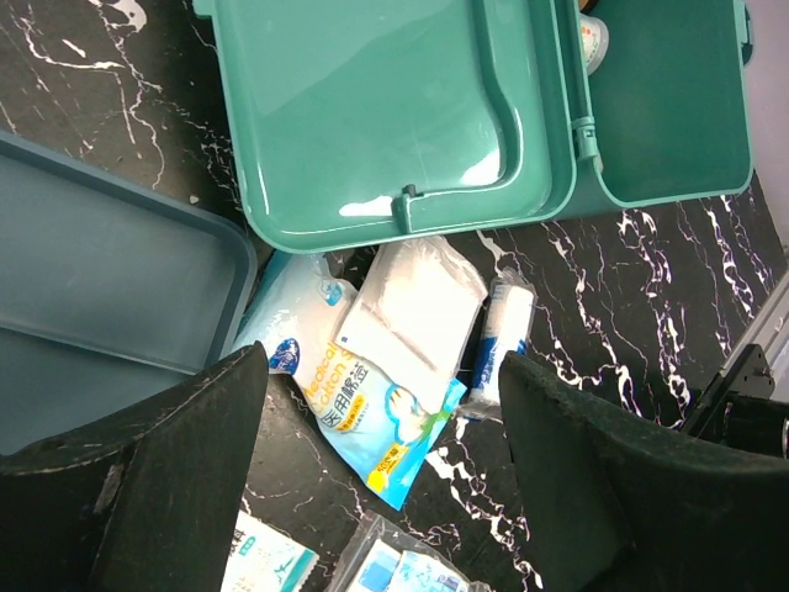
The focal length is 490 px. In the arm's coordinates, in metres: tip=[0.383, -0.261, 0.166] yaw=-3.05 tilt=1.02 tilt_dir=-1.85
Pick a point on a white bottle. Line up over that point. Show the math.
White bottle: pixel (593, 27)
Spot straight below the gripper: (269, 345)
Offset right in the picture ≈ 0.227 m
Offset up in the picture ≈ 0.229 m
Picture right, in the arm's axes = (cos(yaw), sin(yaw)) = (cos(-3.05), sin(-3.05)) = (-0.996, -0.091)
Picture up, in the arm's axes = (-sin(yaw), cos(yaw)) = (0.091, -0.996)
Move = offset right * picture right + offset up * picture up = 0.227 * (-0.996, -0.091) + 0.229 * (0.091, -0.996) = (-0.205, -0.249) m
Target = tip + move = (0.383, -0.261) + (-0.205, -0.249) = (0.178, -0.510) m
Distance to move = sqrt((-0.205)^2 + (-0.249)^2) = 0.323 m
Lined up before the move (within 0.02 m)? 0.323 >= 0.02, so no
